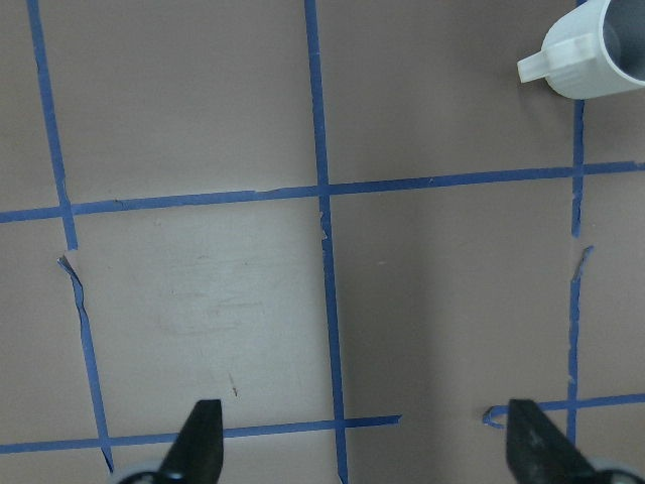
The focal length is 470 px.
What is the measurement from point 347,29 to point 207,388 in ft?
1.204

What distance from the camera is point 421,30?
1.366 feet

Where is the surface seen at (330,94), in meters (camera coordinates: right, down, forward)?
(0.004, -0.136, 0.424)

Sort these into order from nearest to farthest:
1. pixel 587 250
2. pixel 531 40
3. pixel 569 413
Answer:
pixel 531 40, pixel 587 250, pixel 569 413

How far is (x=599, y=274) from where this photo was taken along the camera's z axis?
18.07 inches

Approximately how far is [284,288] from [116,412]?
0.214 meters

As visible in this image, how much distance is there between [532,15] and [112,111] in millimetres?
387

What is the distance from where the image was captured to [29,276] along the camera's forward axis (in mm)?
446

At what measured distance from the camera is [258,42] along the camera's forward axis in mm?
415

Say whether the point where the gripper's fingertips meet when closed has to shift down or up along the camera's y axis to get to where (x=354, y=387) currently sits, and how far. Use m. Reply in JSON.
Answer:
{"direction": "down", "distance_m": 0.088}

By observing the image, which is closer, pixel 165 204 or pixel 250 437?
pixel 165 204

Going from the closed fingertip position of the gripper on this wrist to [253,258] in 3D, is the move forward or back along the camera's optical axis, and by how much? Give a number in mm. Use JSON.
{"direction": "forward", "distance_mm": 288}

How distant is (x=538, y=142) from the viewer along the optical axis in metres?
0.436

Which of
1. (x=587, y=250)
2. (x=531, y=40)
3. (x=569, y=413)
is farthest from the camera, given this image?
(x=569, y=413)

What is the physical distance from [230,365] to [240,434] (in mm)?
75

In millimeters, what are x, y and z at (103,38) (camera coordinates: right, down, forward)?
(-196, -181, 411)

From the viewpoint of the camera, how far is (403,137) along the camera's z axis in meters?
0.432

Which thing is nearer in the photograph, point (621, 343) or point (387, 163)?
point (387, 163)

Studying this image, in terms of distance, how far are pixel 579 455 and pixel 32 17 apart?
499 mm

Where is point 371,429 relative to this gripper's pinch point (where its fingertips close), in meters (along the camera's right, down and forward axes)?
(0.035, 0.133, 0.321)

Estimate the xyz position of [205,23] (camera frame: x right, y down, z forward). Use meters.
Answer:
(-0.106, -0.194, 0.411)

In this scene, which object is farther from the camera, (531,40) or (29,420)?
(29,420)

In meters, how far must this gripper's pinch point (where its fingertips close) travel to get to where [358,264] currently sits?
0.295

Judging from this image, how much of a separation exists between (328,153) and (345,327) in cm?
16.9

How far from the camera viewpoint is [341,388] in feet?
1.553

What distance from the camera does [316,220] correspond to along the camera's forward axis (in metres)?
0.443

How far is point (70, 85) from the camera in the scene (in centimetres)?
41.7
